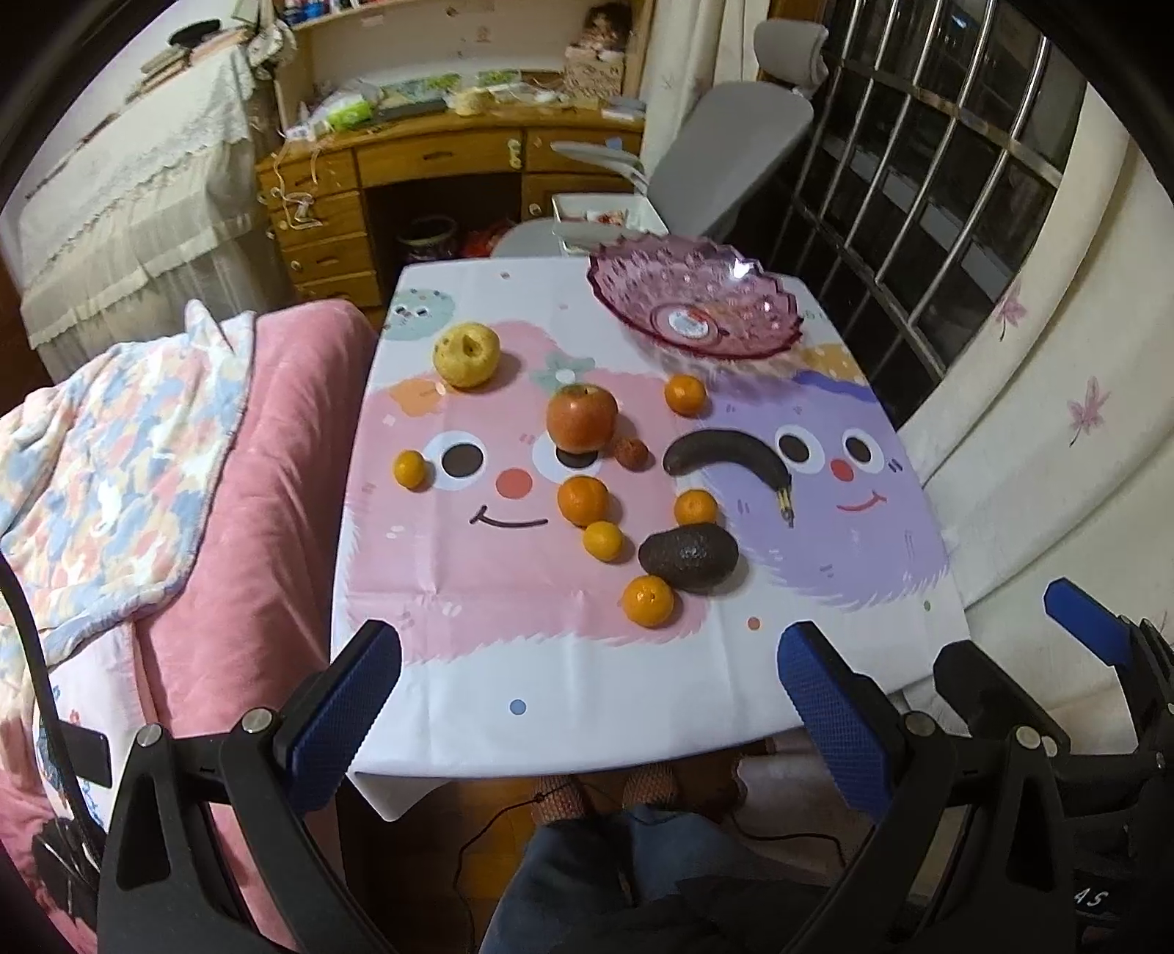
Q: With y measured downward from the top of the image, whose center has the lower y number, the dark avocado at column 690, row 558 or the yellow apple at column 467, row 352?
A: The yellow apple
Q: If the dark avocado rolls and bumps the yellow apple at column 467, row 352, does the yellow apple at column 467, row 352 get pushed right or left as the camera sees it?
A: Left
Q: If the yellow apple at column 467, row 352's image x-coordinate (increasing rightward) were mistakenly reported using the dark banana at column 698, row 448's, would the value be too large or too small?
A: Too large
